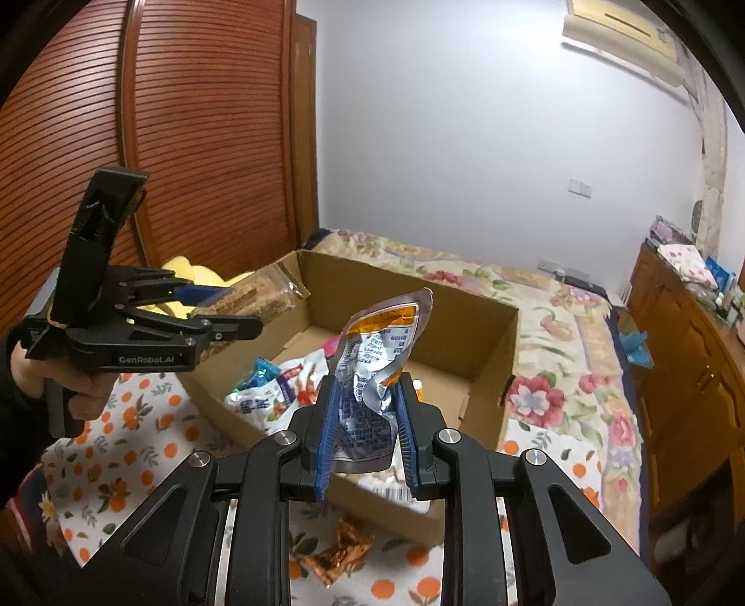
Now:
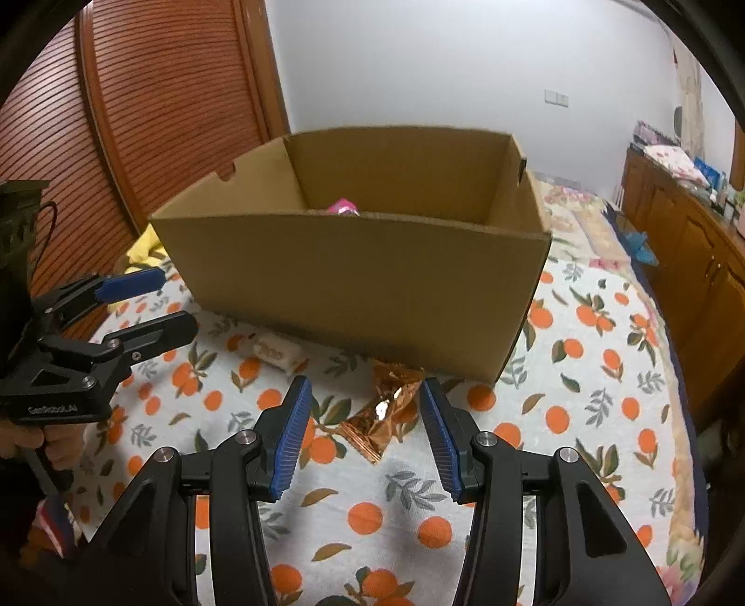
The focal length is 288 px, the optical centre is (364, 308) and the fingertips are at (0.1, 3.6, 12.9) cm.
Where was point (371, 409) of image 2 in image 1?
[331, 553]
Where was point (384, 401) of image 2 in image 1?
[341, 550]
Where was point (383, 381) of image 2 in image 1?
[343, 537]
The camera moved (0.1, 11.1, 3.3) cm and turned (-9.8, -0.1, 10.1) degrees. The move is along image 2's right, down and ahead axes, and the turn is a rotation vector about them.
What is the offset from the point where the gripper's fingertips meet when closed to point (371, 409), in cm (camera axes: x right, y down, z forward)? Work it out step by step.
Match in image 1: (331, 553)
Lens distortion: too large to triangulate
Depth by eye ~ 17.3 cm
Right of the camera ~ 0.4 cm
Down from the camera ~ 6.3 cm
Offset = (right, down, depth) - fingertips = (0.4, 6.3, 17.3) - (0.1, 3.6, 12.9) = (0.3, 2.7, 4.4) cm
Would closing now pinch that exact spot? no
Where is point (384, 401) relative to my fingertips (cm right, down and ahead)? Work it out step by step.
Match in image 1: (341, 550)
Lens distortion: too large to triangulate
Depth by eye ~ 17.3 cm
Right of the camera ~ 1.2 cm
Down from the camera ~ 5.8 cm
Offset = (right, down, depth) - fingertips = (1.2, 5.8, 17.3) - (0.1, 3.6, 12.9) = (1.1, 2.2, 4.4) cm
Would closing now pinch that exact spot? no
